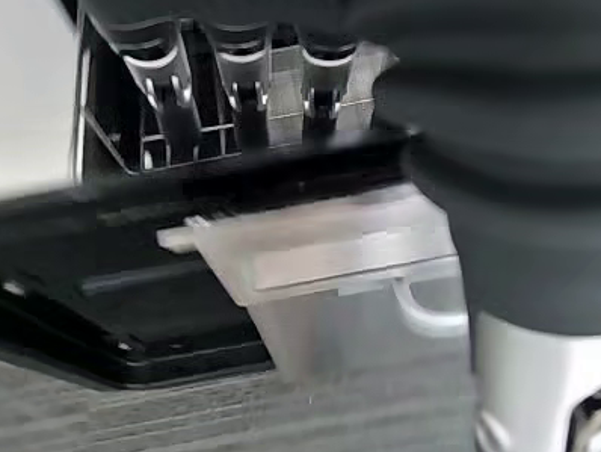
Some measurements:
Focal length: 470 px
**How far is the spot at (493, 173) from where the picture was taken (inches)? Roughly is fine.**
The camera is 2 inches from the spot at (493, 173).

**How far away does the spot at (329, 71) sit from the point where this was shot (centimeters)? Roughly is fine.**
Looks like 15 centimeters.

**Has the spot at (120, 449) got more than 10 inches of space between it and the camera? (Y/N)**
Y

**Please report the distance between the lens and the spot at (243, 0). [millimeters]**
Close to 80 millimeters.

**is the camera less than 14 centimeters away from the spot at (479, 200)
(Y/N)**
Y

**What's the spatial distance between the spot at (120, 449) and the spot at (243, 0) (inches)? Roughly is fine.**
It's about 30 inches.

